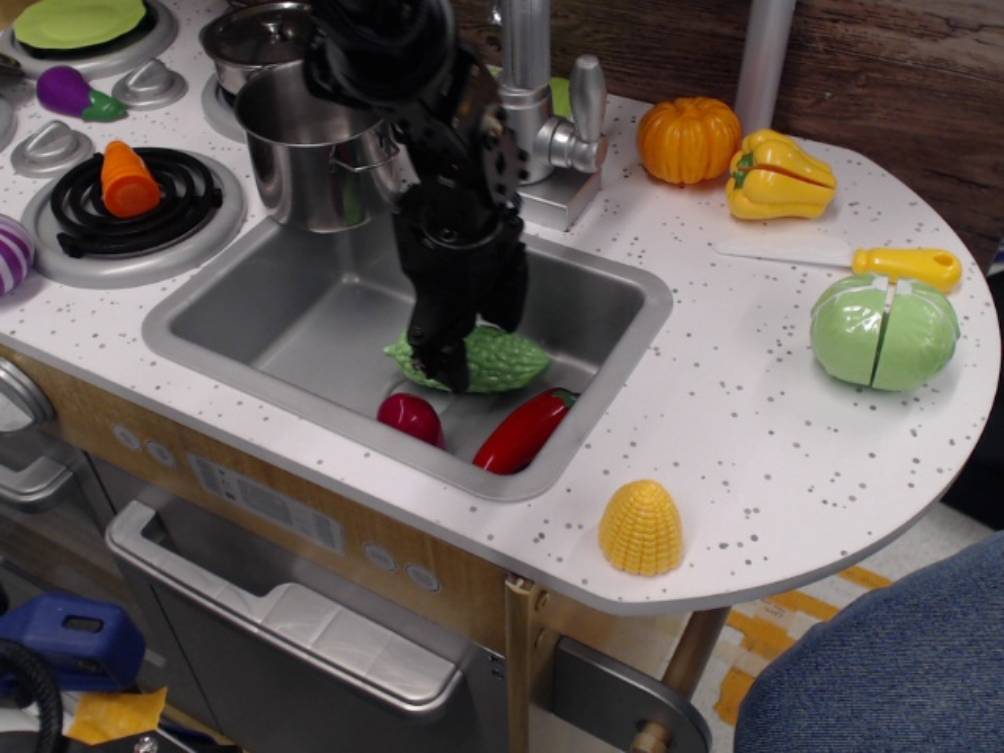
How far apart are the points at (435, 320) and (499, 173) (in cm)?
9.3
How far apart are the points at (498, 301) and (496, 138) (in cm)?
15.8
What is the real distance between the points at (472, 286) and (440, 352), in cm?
3.9
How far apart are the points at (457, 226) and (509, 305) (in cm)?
10.5
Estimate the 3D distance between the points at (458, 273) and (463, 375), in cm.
6.8
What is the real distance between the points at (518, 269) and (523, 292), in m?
0.02
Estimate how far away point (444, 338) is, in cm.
50.1
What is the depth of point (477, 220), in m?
0.45
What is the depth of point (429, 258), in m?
0.49
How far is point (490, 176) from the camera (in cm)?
42.3
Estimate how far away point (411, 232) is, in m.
0.48
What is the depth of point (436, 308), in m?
0.49
